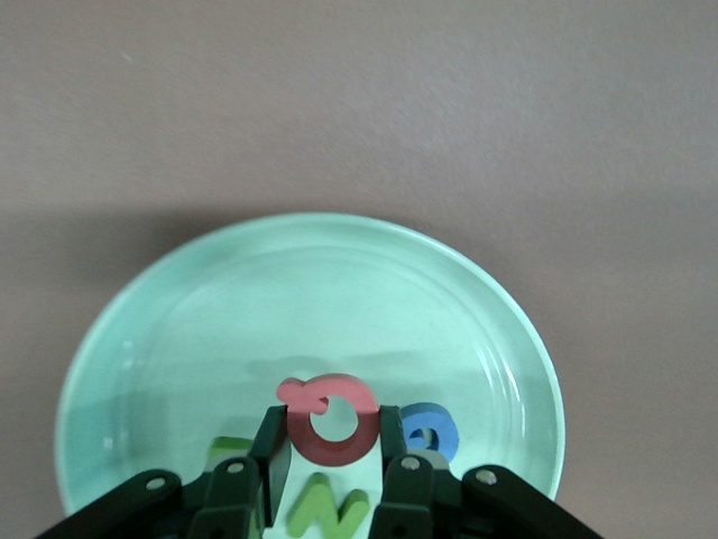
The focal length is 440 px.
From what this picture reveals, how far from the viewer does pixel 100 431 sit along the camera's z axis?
0.567 ft

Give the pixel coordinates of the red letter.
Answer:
(329, 418)

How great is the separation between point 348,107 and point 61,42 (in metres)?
0.108

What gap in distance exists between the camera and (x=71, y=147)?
16.5cm

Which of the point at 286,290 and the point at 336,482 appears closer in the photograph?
the point at 286,290

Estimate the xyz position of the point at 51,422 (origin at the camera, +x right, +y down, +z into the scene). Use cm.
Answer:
(-13.5, 6.6, 18.6)

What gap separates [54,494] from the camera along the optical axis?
19.3 centimetres

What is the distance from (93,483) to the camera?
6.84 inches

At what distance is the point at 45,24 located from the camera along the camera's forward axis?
6.17 inches

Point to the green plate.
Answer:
(168,326)

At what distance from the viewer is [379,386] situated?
18.8 cm

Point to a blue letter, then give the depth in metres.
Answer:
[432, 430], 0.191 metres

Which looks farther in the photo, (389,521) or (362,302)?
(362,302)

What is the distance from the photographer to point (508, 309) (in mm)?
160

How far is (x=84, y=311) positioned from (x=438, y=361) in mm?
149

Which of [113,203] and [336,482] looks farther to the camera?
[336,482]

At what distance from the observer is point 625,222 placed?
183 millimetres

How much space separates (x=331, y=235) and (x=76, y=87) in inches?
4.35

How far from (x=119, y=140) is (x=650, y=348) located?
24.2cm

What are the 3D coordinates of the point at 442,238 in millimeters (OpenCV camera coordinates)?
(34, -14, 181)
